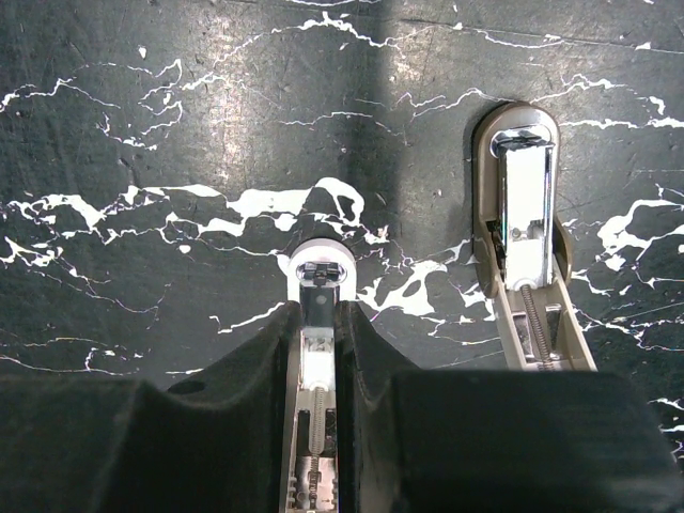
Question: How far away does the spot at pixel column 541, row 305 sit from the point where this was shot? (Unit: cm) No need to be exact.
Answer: about 15 centimetres

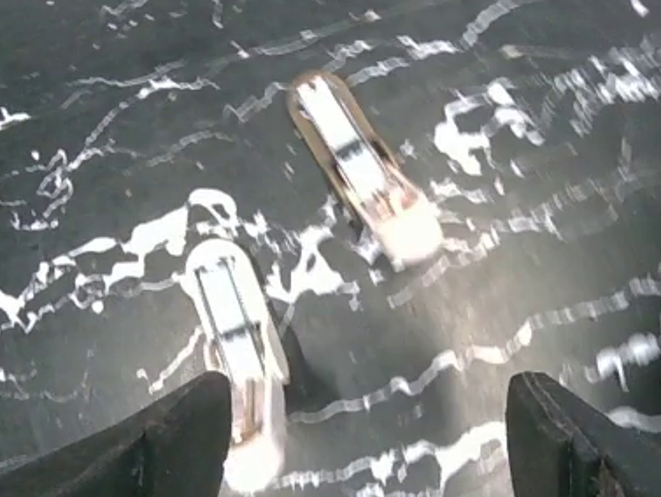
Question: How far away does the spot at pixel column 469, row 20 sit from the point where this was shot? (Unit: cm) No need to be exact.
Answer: about 31 centimetres

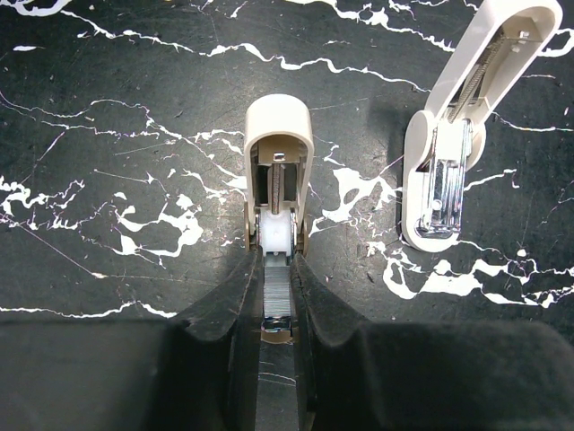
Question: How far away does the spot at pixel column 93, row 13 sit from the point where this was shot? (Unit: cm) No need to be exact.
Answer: about 17 centimetres

